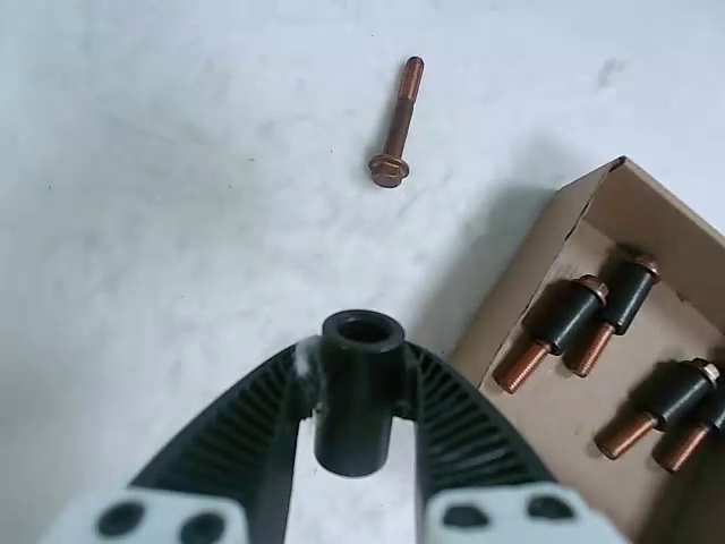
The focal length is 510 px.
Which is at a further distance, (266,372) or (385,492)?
(385,492)

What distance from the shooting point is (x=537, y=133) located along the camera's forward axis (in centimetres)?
29.7

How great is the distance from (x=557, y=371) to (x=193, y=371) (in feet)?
0.588

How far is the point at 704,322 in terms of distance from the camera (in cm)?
28.6

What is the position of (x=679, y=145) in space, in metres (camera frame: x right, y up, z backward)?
(0.192, 0.080, -0.322)

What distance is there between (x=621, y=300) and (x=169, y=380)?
0.220 m

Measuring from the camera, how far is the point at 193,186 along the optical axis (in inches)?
9.54

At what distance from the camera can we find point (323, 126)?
26.4 centimetres

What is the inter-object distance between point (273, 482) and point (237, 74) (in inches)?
8.69

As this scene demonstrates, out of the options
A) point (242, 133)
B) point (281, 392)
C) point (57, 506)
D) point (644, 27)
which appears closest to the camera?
point (281, 392)

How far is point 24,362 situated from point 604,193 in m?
0.273

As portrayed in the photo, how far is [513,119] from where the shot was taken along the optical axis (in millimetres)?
294

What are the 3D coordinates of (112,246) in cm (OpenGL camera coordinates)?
(-11.6, 1.2, -22.9)

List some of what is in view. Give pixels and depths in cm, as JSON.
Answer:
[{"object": "black sleeve", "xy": [359, 391], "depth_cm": 11.6}]

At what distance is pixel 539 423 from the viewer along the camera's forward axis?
0.846 ft

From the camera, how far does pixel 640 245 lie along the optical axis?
0.269 m

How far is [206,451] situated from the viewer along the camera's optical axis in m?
0.090

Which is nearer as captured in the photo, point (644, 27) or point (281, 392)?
point (281, 392)
